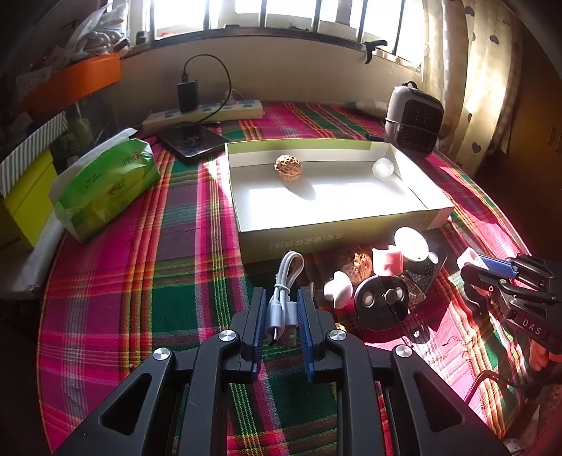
**From the camera's view, which side of the walnut should I push, right or left, to slide it toward the black round gadget?**
left

**If the arm must grab whichever item is horizontally nearer the right edge of the image, which does it take, the walnut or the black round gadget?**
the black round gadget

**To decrease the gap between the power strip and the green tissue pack by moving only the power strip, do I sweep it left or right in the image?**
left

**If a printed copy of the photo were rotated by 180 degrees twice, where would the green tissue pack be, right or left?**
left

